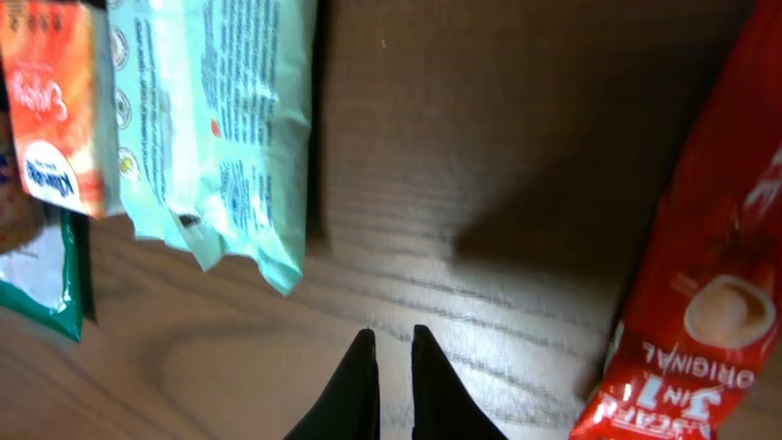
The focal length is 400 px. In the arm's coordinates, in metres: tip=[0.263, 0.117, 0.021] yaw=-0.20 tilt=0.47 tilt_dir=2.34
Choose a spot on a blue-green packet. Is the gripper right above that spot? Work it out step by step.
Blue-green packet: pixel (213, 55)
Where the gripper would land: (430, 308)
Offset right in the picture ≈ -0.059 m
Offset up in the picture ≈ 0.077 m
Picture right, in the arm's axes = (cos(yaw), sin(yaw)) = (cos(-0.20), sin(-0.20)) = (0.980, -0.199)
Picture up, in the arm's axes = (-sin(yaw), cos(yaw)) = (0.199, 0.980)
Move = offset right × picture right + offset up × picture up = -0.059 × (0.980, -0.199) + 0.077 × (0.199, 0.980) = (-0.042, 0.087) m
New position = tip + move = (0.263, 0.117) + (-0.042, 0.087) = (0.221, 0.204) m
Distance to move = √((-0.042)² + 0.087²) = 0.097 m
Lined up (within 0.02 m)? 0.097 ≥ 0.02, so no
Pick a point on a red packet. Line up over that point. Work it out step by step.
Red packet: pixel (699, 328)
Where the gripper would land: (430, 308)
Offset right in the picture ≈ 0.067 m
Offset up in the picture ≈ 0.011 m, ignoring height (the point only appears below the landing spot because of the viewpoint)
Picture right, in the arm's axes = (cos(yaw), sin(yaw)) = (cos(-0.20), sin(-0.20)) = (0.980, -0.199)
Picture up, in the arm's axes = (-sin(yaw), cos(yaw)) = (0.199, 0.980)
Move = offset right × picture right + offset up × picture up = 0.067 × (0.980, -0.199) + 0.011 × (0.199, 0.980) = (0.068, -0.003) m
New position = tip + move = (0.263, 0.117) + (0.068, -0.003) = (0.331, 0.114) m
Distance to move = √(0.068² + (-0.003)²) = 0.068 m
Lined up already (within 0.02 m)? 0.068 ≥ 0.02, so no
